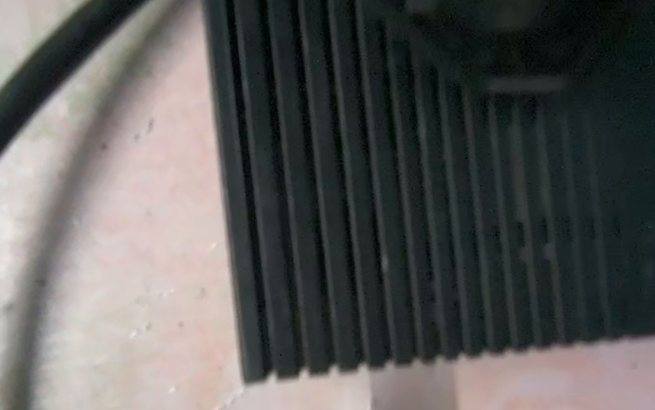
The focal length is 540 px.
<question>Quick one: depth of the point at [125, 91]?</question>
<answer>3.9 inches.</answer>
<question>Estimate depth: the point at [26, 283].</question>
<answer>3.9 inches.</answer>
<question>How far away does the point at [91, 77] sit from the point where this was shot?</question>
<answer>4.0 inches.</answer>
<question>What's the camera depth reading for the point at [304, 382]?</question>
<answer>3.7 inches.</answer>
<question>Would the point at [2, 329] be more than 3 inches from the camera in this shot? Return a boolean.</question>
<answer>True</answer>
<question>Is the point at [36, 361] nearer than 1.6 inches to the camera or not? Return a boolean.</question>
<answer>False</answer>
